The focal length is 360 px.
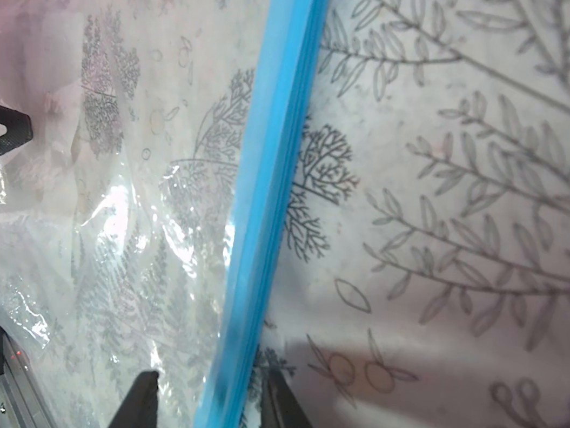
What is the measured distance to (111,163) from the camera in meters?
0.152

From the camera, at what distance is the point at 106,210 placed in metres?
0.159

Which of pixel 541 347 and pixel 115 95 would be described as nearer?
pixel 541 347

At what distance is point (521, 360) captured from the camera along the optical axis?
0.073 metres

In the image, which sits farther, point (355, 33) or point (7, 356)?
point (7, 356)

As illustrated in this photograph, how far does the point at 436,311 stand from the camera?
0.079 meters

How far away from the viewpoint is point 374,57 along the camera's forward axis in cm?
7.9

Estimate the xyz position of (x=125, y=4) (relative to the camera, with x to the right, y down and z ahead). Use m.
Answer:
(-0.064, -0.080, 0.132)

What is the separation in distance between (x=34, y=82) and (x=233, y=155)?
0.186 m

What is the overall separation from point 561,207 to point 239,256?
68 millimetres

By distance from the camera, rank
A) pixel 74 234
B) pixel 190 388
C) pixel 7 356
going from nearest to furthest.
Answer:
1. pixel 190 388
2. pixel 74 234
3. pixel 7 356

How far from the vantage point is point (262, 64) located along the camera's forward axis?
0.093 metres

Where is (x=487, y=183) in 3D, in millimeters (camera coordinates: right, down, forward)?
(34, -5, 71)

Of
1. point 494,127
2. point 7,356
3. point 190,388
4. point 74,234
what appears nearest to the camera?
point 494,127

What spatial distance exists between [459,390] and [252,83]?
3.10 inches

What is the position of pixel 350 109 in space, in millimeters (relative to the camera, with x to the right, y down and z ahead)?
(14, -22, 84)

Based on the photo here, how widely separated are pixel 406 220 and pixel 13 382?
39.4 cm

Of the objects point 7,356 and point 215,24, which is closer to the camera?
point 215,24

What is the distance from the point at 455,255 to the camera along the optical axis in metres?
0.076

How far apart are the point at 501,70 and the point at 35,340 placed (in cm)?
31.0

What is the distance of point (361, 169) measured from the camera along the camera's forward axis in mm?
84

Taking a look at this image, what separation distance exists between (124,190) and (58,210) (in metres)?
0.082

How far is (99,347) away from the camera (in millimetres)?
180
